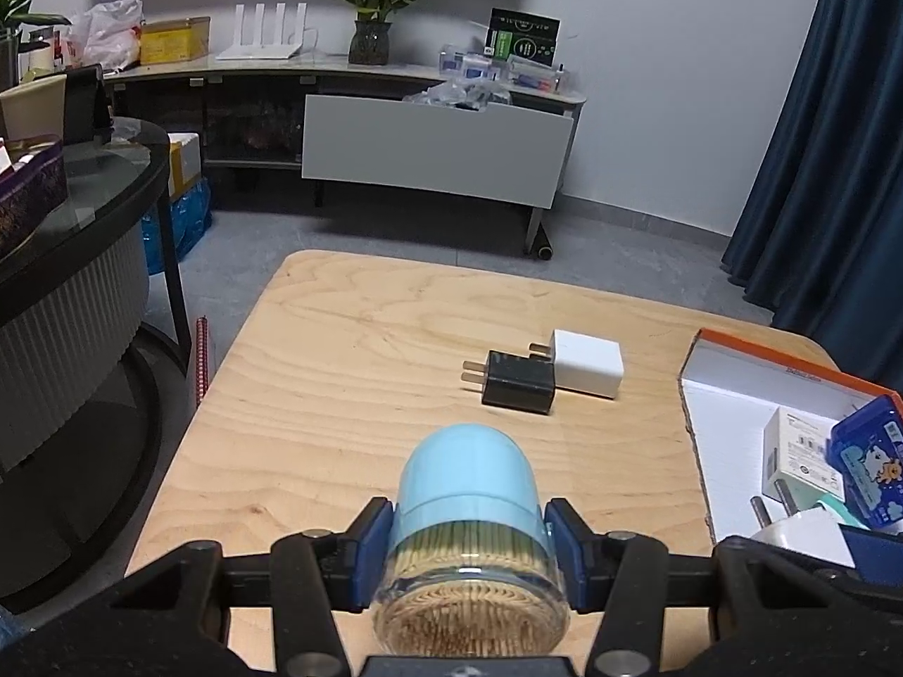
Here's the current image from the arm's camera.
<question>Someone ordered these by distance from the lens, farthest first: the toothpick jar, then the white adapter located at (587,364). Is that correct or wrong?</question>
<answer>Wrong</answer>
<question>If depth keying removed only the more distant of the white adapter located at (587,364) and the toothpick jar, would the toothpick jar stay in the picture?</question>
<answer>Yes</answer>
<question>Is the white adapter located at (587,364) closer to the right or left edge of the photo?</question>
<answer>Right</answer>
